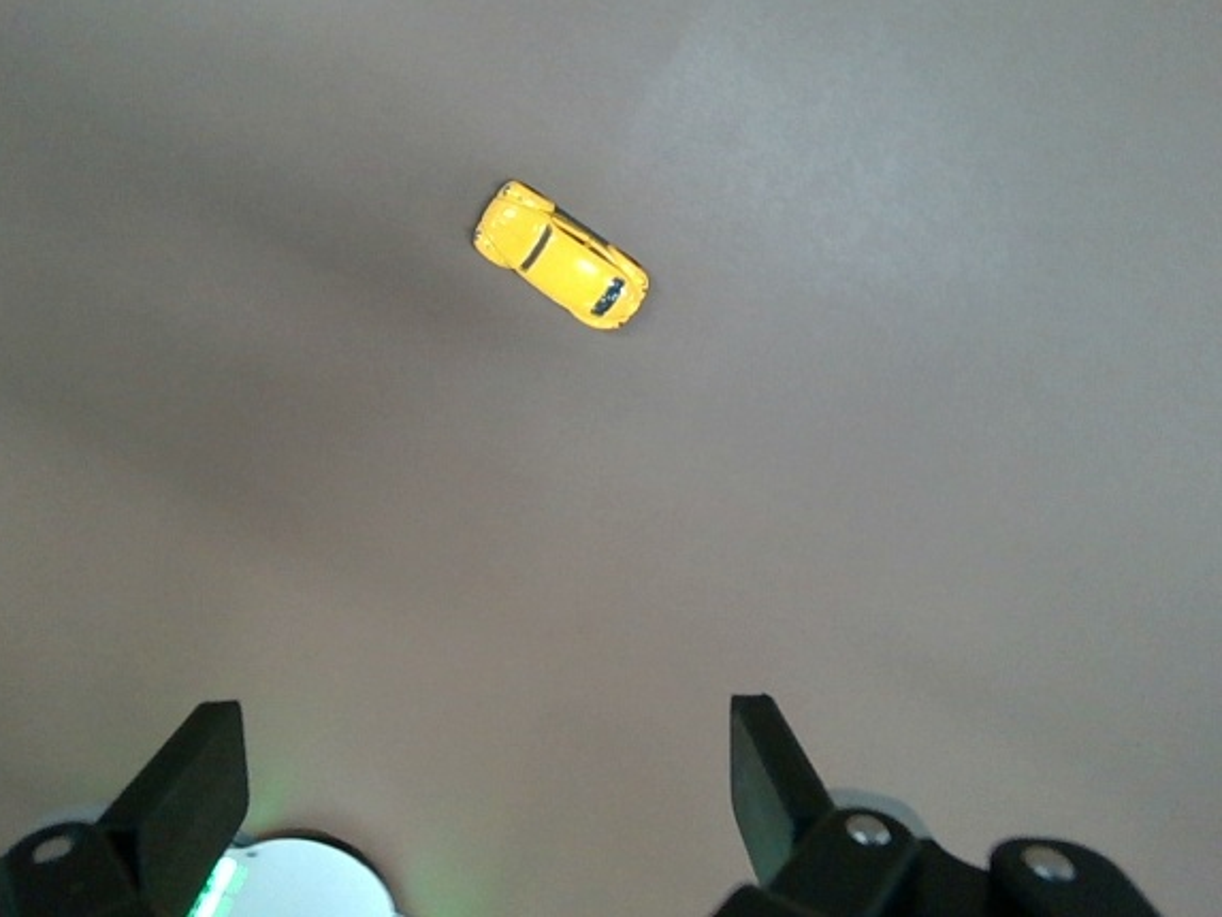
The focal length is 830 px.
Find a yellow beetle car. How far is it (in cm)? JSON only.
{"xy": [527, 235], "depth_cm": 46.3}
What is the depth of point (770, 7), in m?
0.446
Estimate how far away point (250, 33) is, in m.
0.476
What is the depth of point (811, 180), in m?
0.471
